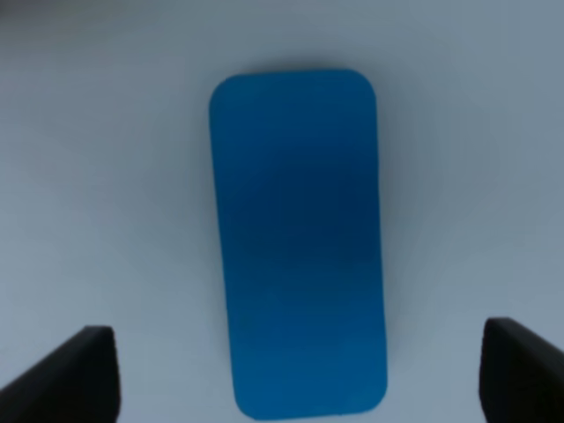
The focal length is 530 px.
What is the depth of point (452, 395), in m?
0.23
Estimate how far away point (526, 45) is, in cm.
19.3
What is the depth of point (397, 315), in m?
0.21
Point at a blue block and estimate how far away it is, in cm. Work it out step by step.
Position in the image: (294, 147)
Edges: (222, 250), (379, 238)
Size in pixels = √((379 − 222)² + (250 − 238)²) = 157 px
Real size ≈ 5.4 cm
Depth = focal length × real size / size in pixels = 530 × 5.4 / 157 = 18.2 cm
